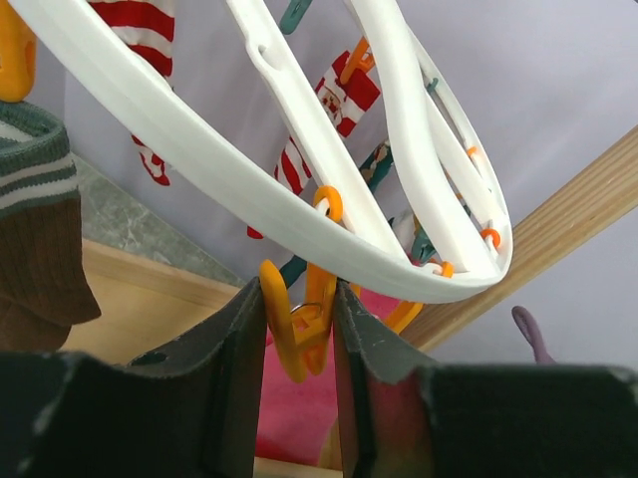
**The orange peg located at column 284, row 349: nearer than 5.3 cm to the end effector's fingertips? Answer yes or no.**
yes

